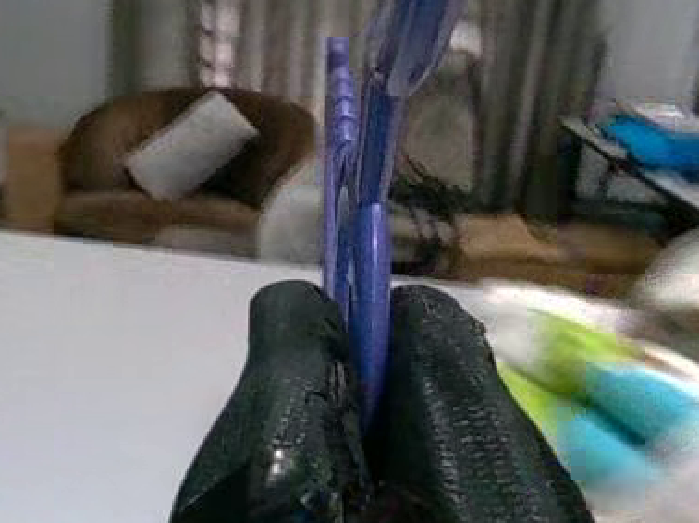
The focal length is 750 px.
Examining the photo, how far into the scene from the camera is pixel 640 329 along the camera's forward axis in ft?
1.288

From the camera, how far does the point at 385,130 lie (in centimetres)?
8.7

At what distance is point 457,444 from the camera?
68 mm

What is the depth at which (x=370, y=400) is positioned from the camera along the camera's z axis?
0.259 ft

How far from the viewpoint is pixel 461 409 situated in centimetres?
7.2

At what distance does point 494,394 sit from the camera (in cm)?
7.5

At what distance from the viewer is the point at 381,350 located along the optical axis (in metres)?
0.082

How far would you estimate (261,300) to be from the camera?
3.69 inches

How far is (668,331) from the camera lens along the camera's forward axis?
0.386m
